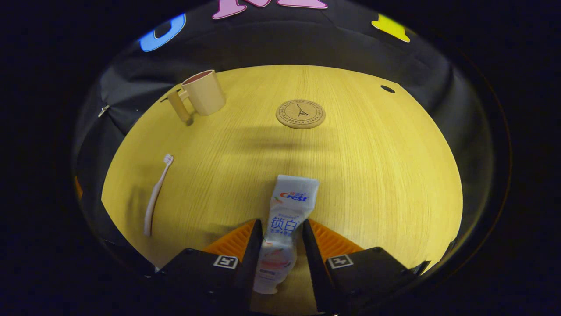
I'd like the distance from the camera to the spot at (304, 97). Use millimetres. 276
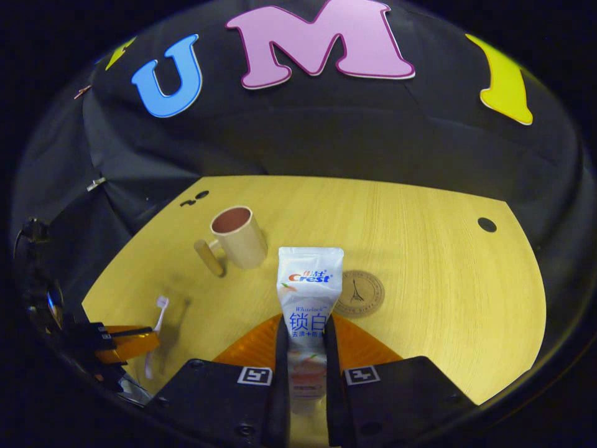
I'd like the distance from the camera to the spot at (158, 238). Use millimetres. 477
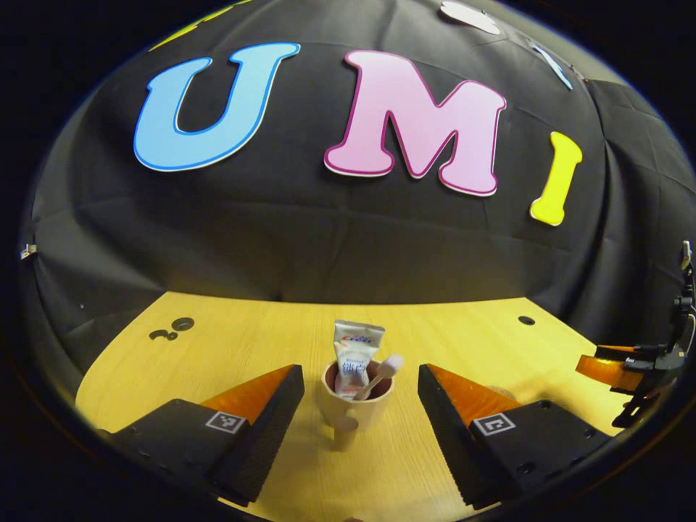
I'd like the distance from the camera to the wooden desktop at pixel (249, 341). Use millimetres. 367
